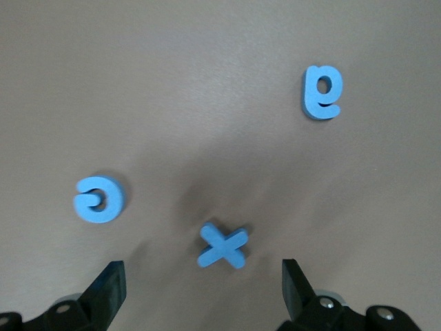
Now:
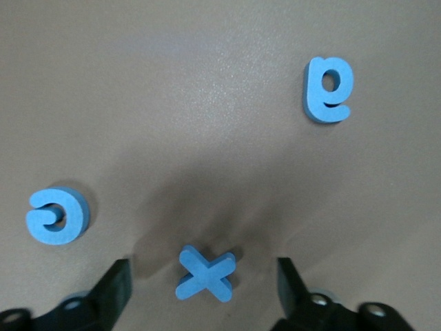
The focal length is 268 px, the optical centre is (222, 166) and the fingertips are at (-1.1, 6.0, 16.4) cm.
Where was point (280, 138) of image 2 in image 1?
[283, 132]
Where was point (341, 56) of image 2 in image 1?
[332, 64]
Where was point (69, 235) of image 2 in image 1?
[109, 215]
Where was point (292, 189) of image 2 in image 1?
[293, 175]
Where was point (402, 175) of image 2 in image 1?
[383, 162]
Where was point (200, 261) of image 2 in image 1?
[218, 235]
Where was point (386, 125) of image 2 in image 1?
[371, 121]
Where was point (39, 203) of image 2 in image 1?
[85, 188]
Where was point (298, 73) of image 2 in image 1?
[297, 78]
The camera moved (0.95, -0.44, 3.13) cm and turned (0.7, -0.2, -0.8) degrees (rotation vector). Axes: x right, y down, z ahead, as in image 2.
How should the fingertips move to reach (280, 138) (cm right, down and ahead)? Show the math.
Match in image 1: (283, 132)
Lens distortion: small
Corrected for the turn = (283, 132) rotated by (-0.7, 0.2, 0.8) degrees = (284, 136)
Parallax in x = 284 - 280 = 4 px, too small to triangulate
Depth ≈ 14.9 cm
Right of the camera = (x - centre x) * depth / focal length = (280 - 222) * 14.9 / 268 = 3.2 cm
Down from the camera = (y - centre y) * depth / focal length = (138 - 166) * 14.9 / 268 = -1.6 cm
From the fingertips = (right, down, depth) - fingertips = (3.2, -1.6, 14.9) - (-1.1, 6.0, 16.4) = (4.3, -7.6, -1.5) cm
Would closing now pinch that exact spot? no
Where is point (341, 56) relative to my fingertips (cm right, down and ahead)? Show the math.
Match in image 1: (332, 64)
Lens distortion: small, but the point shifts too little to triangulate reliably
Depth ≈ 14.5 cm
Right of the camera ≈ 6.5 cm
Down from the camera ≈ -6.1 cm
From the fingertips = (right, down, depth) - fingertips = (6.5, -6.1, 14.5) - (-1.1, 6.0, 16.4) = (7.6, -12.1, -1.9) cm
Would closing now pinch that exact spot? no
